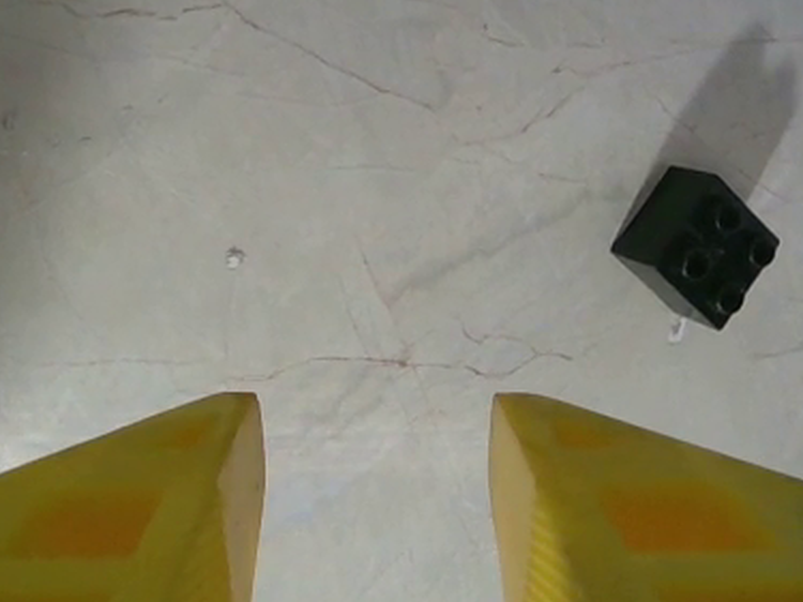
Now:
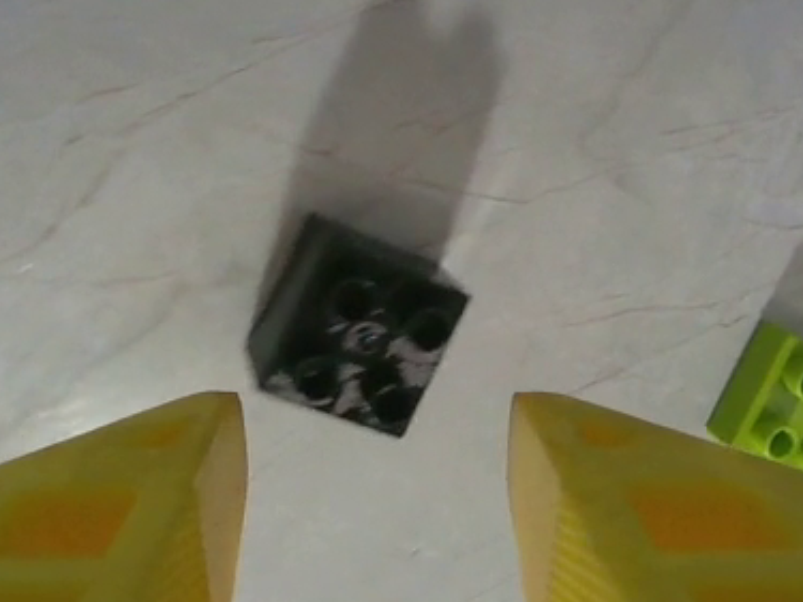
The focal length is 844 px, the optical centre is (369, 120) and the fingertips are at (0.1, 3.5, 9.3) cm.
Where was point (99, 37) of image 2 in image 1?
[590, 9]
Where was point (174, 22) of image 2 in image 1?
[632, 14]
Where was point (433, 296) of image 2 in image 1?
[760, 234]
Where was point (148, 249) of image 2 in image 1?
[575, 160]
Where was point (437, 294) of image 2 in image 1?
[763, 234]
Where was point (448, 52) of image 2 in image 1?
[769, 85]
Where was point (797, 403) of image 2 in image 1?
out of view
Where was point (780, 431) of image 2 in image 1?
out of view
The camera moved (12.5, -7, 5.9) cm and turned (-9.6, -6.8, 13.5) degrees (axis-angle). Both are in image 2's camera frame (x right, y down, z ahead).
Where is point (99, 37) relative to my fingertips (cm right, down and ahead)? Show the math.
Same point in image 1: (590, 9)
Lens distortion: small
With the camera's turn undone = (590, 9) rotated by (9.6, 6.8, -13.5) degrees = (660, -212)
Shift in x = 660 - 99 = 561 px
Pixels from centre = 660 - 369 = 291 px
Depth = (focal length * move right - pixels from centre * move ahead) / shift = (844 * 12.5 - 291 * 5.9) / 561 = (10550 - 1716.9) / 561 = 8833.1 / 561 = 15.7 cm
Right of the camera = (x - centre x) * depth / focal length = (99 - 369) * 15.7 / 844 = -5.0 cm
Down from the camera = (y - centre y) * depth / focal length = (37 - 120) * 15.7 / 844 = -1.5 cm
From the fingertips = (right, down, depth) - fingertips = (-5.0, -1.5, 15.7) - (0.1, 3.5, 9.3) = (-5.1, -5.0, 6.4) cm
If I closed now, would that point be between the fingertips? no
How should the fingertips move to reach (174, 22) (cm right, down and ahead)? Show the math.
Same point in image 1: (632, 14)
Lens distortion: small
With the camera's turn undone = (632, 14) rotated by (9.6, 6.8, -13.5) degrees = (707, -219)
Shift in x = 707 - 174 = 533 px
Pixels from centre = 707 - 369 = 338 px
Depth = (focal length * move right - pixels from centre * move ahead) / shift = (844 * 12.5 - 338 * 5.9) / 533 = (10550 - 1994.2) / 533 = 8555.8 / 533 = 16.1 cm
Right of the camera = (x - centre x) * depth / focal length = (174 - 369) * 16.1 / 844 = -3.7 cm
Down from the camera = (y - centre y) * depth / focal length = (22 - 120) * 16.1 / 844 = -1.9 cm
From the fingertips = (right, down, depth) - fingertips = (-3.7, -1.9, 16.1) - (0.1, 3.5, 9.3) = (-3.8, -5.4, 6.8) cm
If I closed now, would that point be between the fingertips? no
